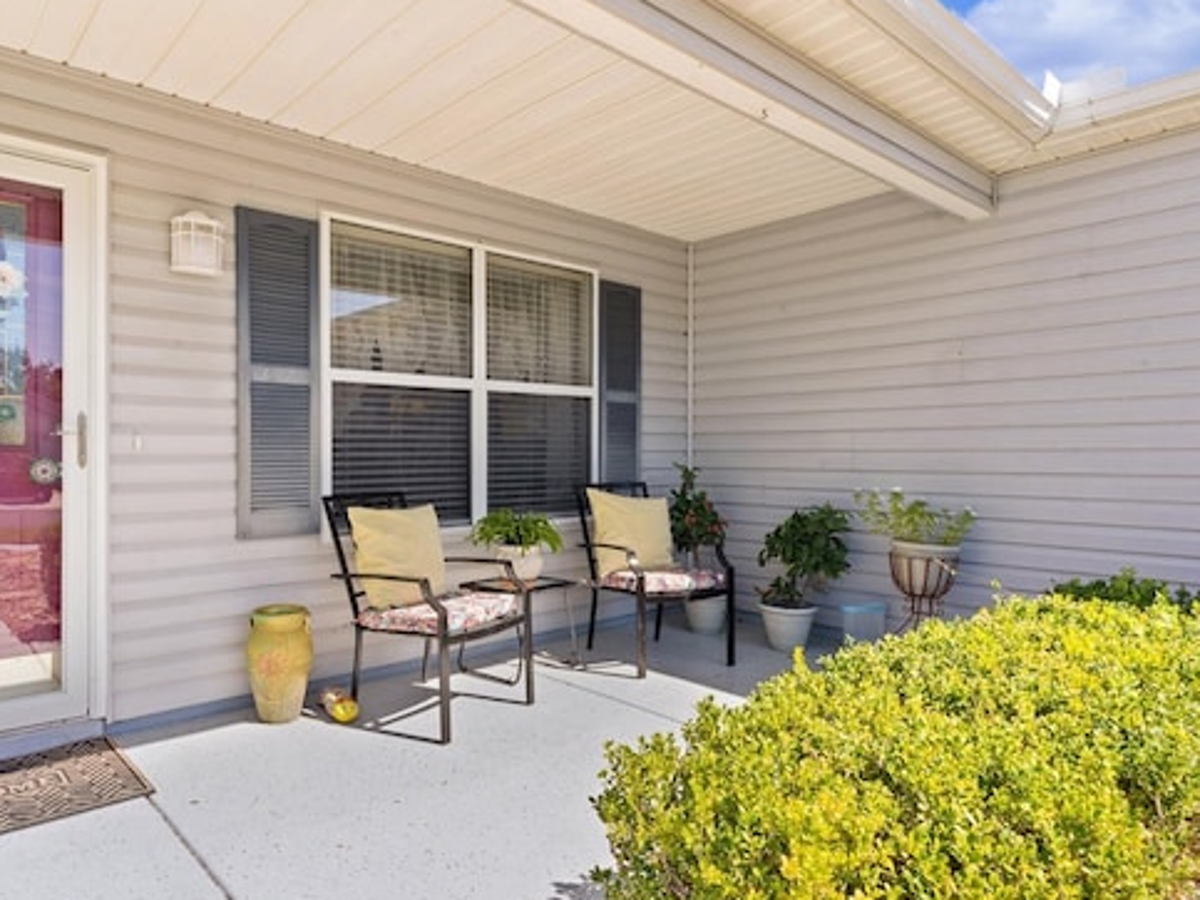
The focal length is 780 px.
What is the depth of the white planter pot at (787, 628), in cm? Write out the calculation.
Edges: (759, 610), (816, 610)
Physical size ≈ 34.0 cm
Apparent size = 816 - 759 = 57 px
Distance from the camera = focal length × physical size / apparent size = 780 × 34.0 / 57 = 465.3 cm
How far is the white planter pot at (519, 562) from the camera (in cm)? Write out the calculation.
Edges: (496, 556), (546, 556)
Physical size ≈ 26.1 cm
Apparent size = 546 - 496 = 50 px
Distance from the camera = focal length × physical size / apparent size = 780 × 26.1 / 50 = 407.2 cm
